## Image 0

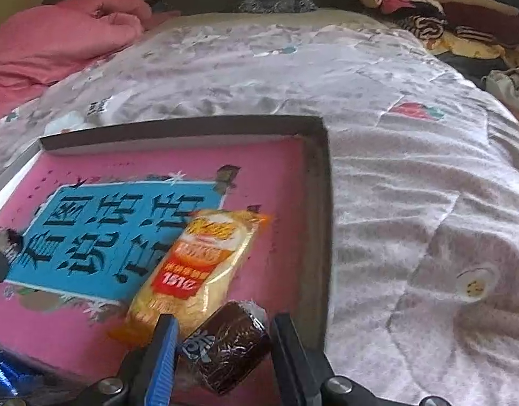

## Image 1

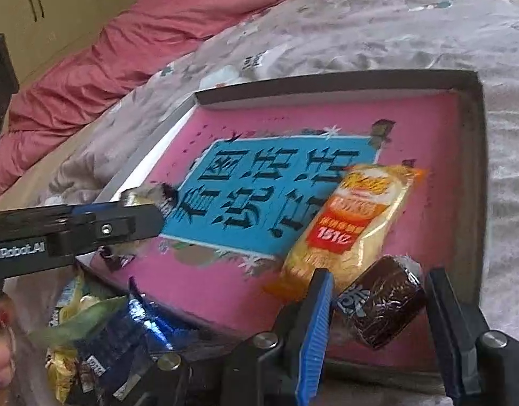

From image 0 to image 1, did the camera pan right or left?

left

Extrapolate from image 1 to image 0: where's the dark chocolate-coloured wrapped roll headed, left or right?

left

